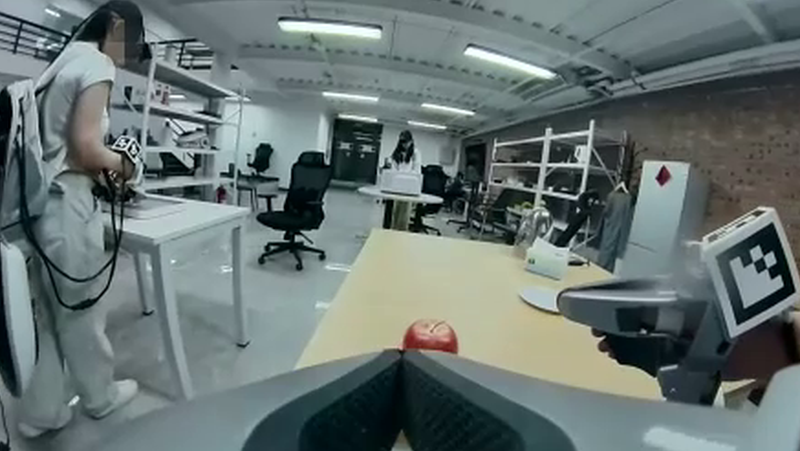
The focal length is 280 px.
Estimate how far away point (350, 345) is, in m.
0.411
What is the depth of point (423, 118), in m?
5.527
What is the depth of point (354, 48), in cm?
397.0
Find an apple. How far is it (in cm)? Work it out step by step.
Pixel: (429, 338)
Edges: (404, 333), (457, 337)
Apparent span = √((457 - 404)² + (337 - 333)²) = 53 px
Actual span ≈ 7.2 cm
Depth = focal length · actual span / apparent span = 280 · 7.2 / 53 = 38.0 cm
